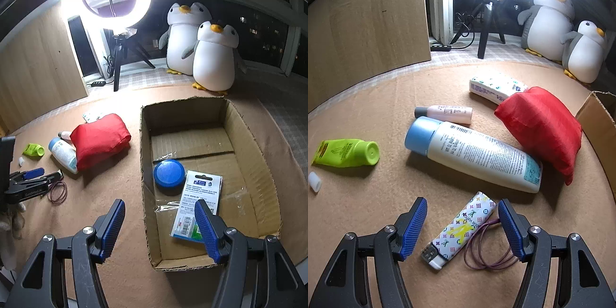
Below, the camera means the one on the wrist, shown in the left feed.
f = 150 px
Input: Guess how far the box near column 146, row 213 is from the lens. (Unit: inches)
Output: Around 6.0 inches.
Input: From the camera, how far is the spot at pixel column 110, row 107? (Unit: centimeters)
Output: Roughly 38.3 centimeters.
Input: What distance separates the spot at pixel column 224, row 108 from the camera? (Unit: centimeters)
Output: The depth is 25.5 centimeters.
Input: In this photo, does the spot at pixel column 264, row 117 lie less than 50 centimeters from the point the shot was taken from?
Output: Yes.
